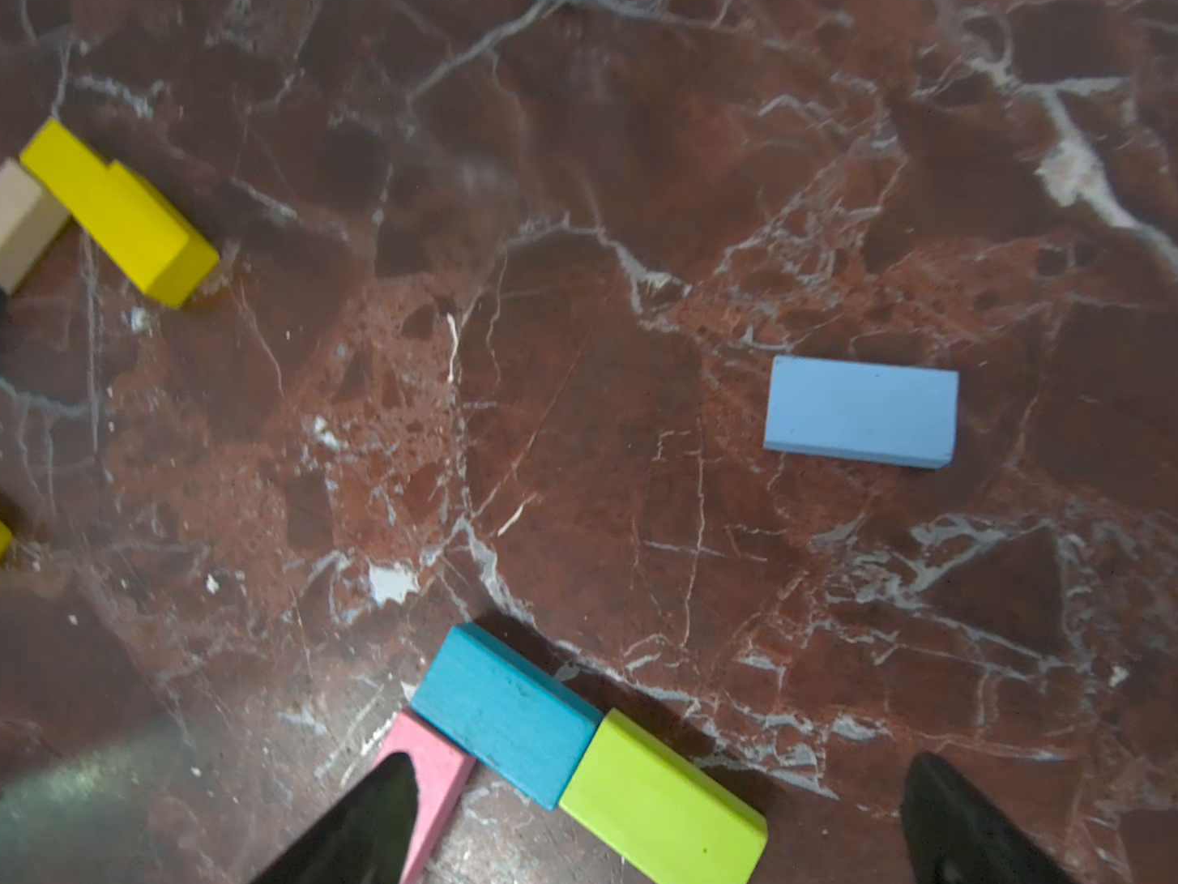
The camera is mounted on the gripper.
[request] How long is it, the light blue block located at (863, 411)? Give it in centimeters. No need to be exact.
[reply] It's 6 centimeters long.
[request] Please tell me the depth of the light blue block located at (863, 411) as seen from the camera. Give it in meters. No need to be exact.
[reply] That's 0.18 meters.
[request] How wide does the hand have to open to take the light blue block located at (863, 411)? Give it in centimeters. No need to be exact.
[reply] Somewhere near 3 centimeters.
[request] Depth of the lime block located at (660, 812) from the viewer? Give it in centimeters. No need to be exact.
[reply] 17 centimeters.
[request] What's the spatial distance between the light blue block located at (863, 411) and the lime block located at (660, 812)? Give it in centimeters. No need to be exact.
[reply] Somewhere around 14 centimeters.
